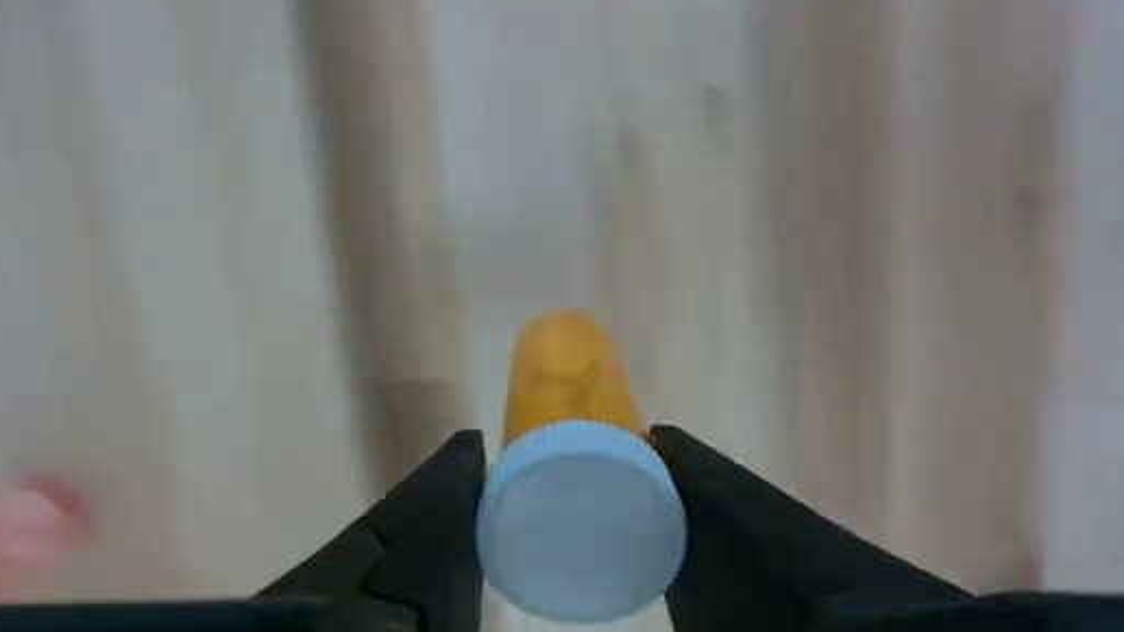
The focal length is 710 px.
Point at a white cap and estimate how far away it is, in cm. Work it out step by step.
Pixel: (580, 517)
Endpoints: (581, 421), (581, 622)
Size in the image = 622 - 421 = 201 px
Real size ≈ 2.5 cm
Depth = focal length × real size / size in the image = 710 × 2.5 / 201 = 8.8 cm
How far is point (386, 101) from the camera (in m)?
0.207
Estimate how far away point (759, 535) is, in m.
0.070
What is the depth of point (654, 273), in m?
0.212
